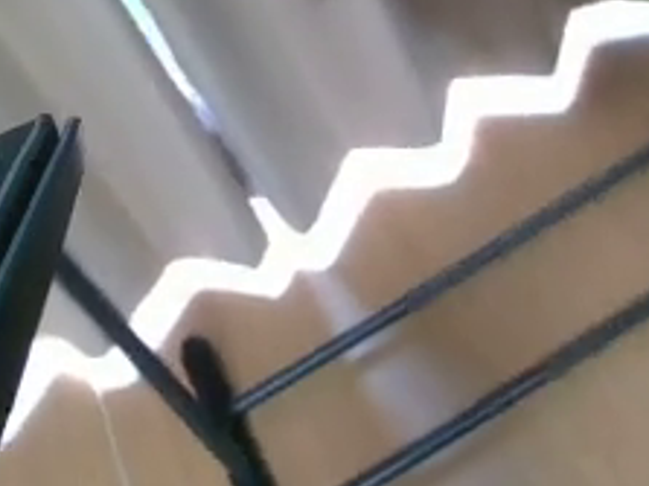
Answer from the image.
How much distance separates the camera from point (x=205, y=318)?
112.9 cm

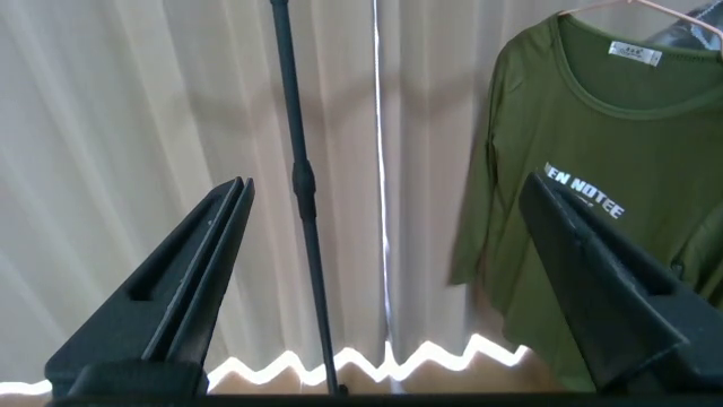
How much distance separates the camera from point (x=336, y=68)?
61.7 cm

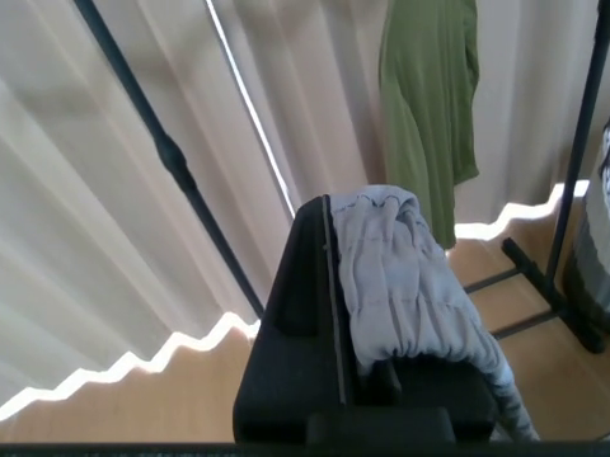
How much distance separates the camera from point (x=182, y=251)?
103.6 cm

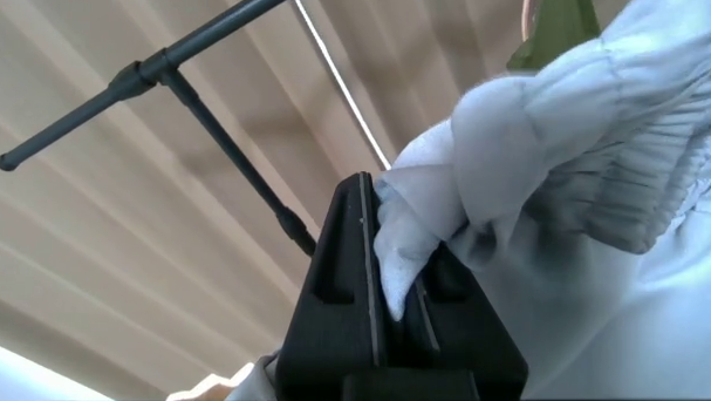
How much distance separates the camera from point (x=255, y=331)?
119.8 cm

